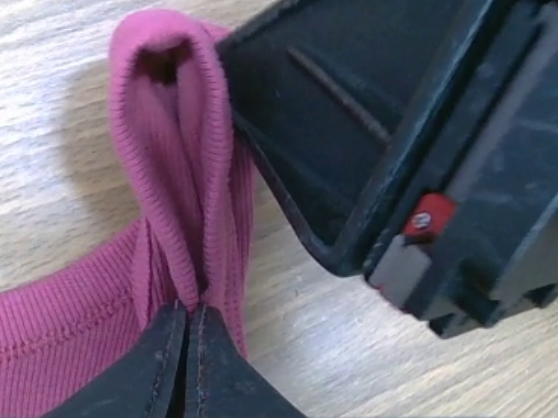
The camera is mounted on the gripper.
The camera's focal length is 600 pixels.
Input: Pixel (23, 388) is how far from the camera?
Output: about 14.6 cm
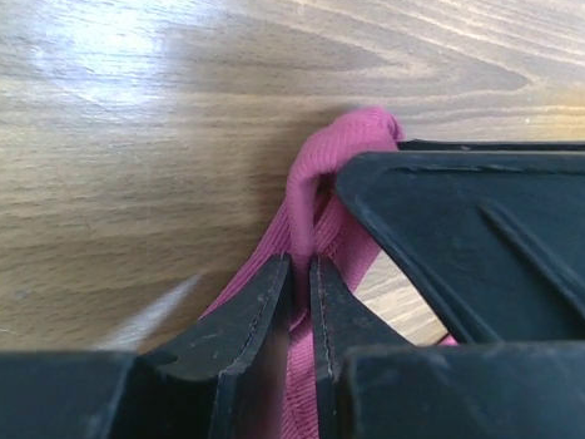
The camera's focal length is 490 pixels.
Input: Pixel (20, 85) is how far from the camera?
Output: about 11.4 cm
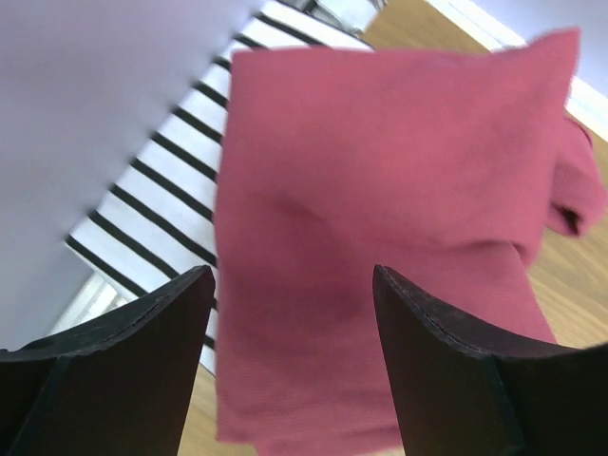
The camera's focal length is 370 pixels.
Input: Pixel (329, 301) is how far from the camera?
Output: about 18.6 cm
